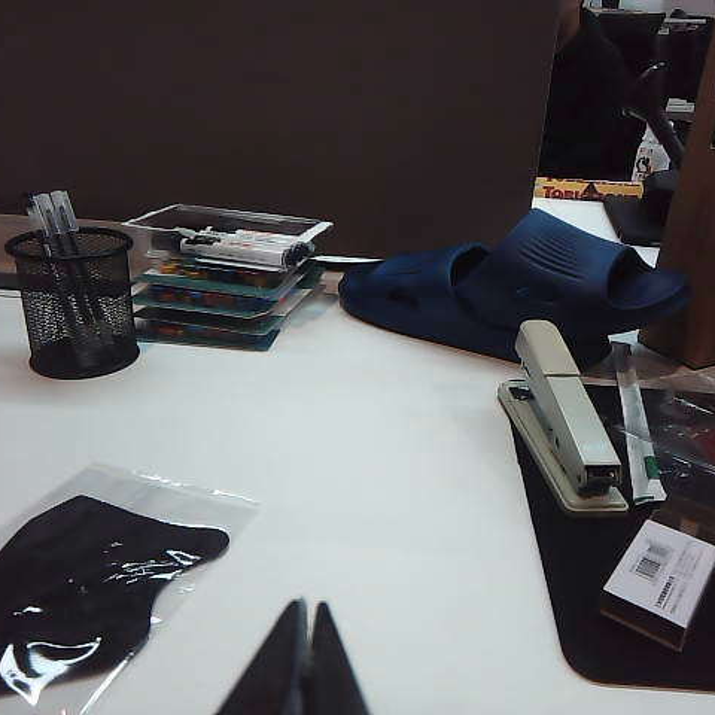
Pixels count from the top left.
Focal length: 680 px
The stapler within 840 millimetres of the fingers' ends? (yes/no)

Yes

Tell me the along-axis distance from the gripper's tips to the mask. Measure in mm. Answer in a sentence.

Counting only the direction the gripper points, the mask is ahead of the jaw tips by 150 millimetres.

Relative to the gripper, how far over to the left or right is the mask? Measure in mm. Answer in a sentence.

Seen from the wrist camera, the mask is offset from the fingertips by 131 millimetres to the left.

